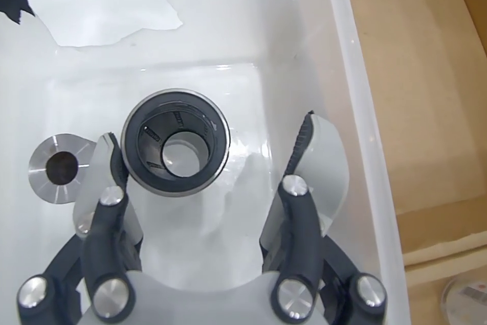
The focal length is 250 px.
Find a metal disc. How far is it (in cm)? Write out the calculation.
Position in the image: (57, 170)
Edges: (45, 200), (69, 134)
Size in the image = √((69 − 45)² + (200 − 134)²) = 70 px
Actual size ≈ 3.7 cm
Depth = focal length × actual size / size in the image = 250 × 3.7 / 70 = 13.2 cm
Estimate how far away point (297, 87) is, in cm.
14.1
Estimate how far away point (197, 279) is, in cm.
16.8
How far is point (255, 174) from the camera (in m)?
0.183
